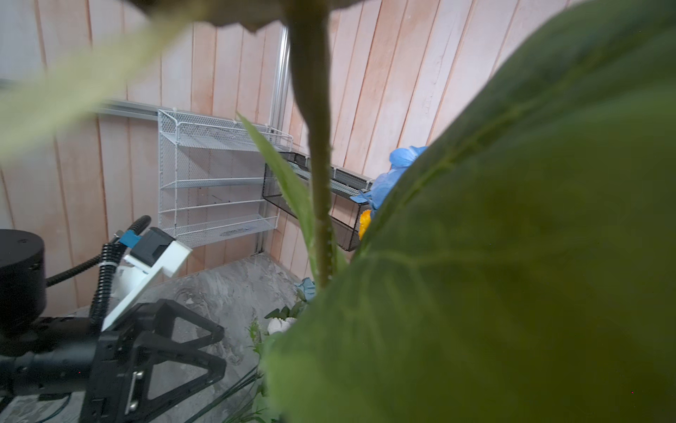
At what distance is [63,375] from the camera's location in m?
0.19

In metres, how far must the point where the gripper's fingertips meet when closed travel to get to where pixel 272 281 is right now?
0.72

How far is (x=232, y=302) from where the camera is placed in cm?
65.6

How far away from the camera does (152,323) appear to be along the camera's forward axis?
0.25 metres

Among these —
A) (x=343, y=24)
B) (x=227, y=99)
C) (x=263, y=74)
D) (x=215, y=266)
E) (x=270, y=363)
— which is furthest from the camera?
(x=215, y=266)

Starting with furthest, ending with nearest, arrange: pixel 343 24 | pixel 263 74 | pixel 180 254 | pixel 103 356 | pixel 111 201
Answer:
1. pixel 263 74
2. pixel 343 24
3. pixel 111 201
4. pixel 180 254
5. pixel 103 356

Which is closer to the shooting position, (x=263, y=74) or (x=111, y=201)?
(x=111, y=201)

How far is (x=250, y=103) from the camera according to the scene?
74.2 cm

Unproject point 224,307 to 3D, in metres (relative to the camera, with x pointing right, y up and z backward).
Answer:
(-0.261, -0.251, -0.636)

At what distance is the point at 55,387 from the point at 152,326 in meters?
0.07

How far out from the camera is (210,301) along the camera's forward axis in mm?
642

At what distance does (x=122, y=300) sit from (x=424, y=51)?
0.66 meters

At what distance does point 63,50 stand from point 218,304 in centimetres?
59.4

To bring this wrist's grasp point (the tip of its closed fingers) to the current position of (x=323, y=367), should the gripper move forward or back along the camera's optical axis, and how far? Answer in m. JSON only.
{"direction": "back", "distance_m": 0.038}

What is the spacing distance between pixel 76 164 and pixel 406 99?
744 mm

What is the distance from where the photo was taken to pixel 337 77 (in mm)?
667

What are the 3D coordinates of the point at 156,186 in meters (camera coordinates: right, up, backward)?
(-0.437, 0.053, -0.628)

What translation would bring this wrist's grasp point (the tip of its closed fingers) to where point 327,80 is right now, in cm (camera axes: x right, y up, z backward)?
(0.3, 8.6, 2.4)

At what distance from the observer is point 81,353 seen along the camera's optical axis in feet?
0.66

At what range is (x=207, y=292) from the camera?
66.8 cm

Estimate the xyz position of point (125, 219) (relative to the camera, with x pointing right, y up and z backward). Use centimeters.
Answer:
(-50.0, -2.9, -60.3)

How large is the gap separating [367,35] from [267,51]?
310mm

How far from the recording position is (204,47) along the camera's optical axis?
60.5 centimetres

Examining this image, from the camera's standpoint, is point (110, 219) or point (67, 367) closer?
point (67, 367)

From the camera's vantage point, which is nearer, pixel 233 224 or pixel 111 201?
pixel 111 201

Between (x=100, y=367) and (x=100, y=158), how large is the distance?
518mm

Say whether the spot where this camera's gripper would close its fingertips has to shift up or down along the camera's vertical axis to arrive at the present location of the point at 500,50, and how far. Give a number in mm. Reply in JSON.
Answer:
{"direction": "up", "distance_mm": 328}
